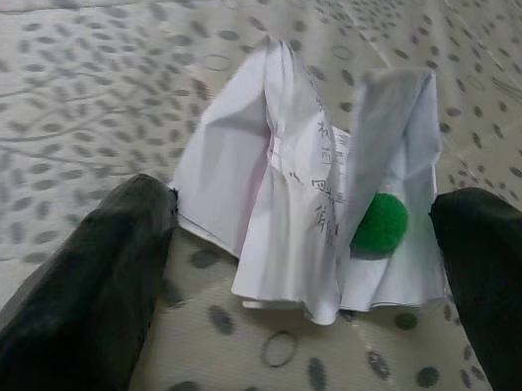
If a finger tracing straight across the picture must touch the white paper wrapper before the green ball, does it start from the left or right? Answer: Left.
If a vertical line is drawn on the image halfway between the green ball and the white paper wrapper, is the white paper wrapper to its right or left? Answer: Left.
